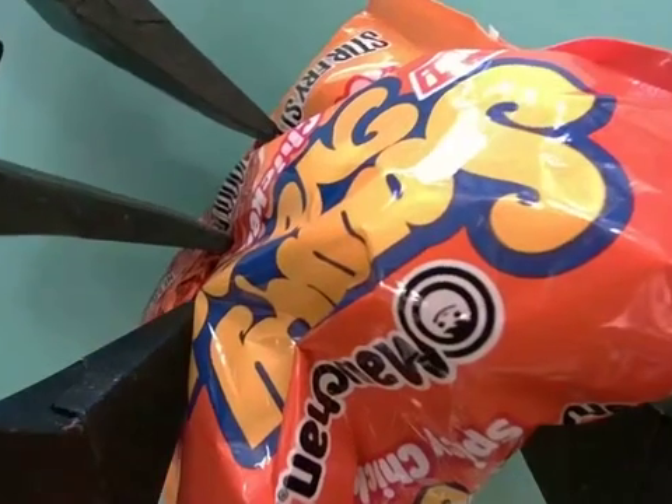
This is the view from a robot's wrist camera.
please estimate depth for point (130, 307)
Around 147 mm.
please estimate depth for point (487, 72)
Around 73 mm.
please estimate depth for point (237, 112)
Around 109 mm.
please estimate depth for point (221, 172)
Around 138 mm.
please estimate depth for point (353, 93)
Around 95 mm.
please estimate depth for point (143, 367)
Around 72 mm.
